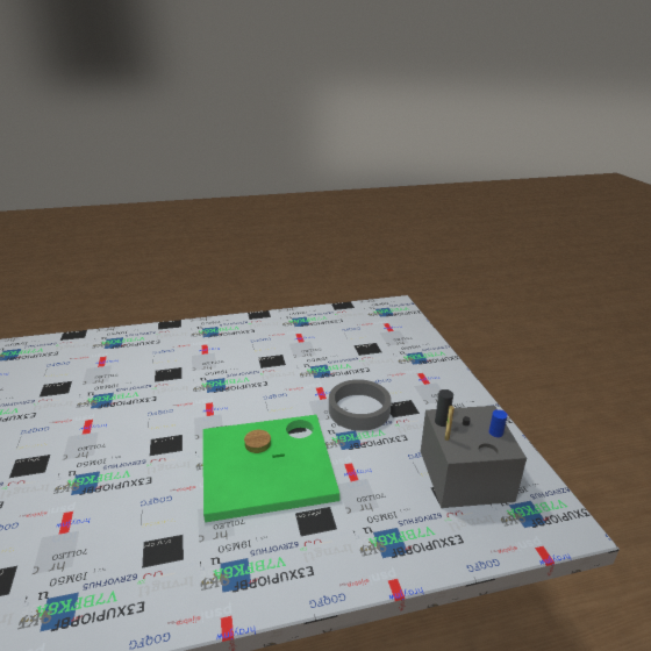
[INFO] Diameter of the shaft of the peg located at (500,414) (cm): 1.7
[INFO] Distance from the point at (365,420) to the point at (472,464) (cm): 18.4
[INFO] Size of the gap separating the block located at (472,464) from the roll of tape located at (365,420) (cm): 7.2
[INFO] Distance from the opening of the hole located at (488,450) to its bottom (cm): 0.6
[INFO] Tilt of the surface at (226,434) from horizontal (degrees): 0
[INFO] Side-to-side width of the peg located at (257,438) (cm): 3.5
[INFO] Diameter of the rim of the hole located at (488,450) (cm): 2.3
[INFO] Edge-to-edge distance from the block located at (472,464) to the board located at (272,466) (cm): 12.1
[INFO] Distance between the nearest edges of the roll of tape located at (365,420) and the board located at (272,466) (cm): 2.3
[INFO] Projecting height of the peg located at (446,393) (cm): 4.5
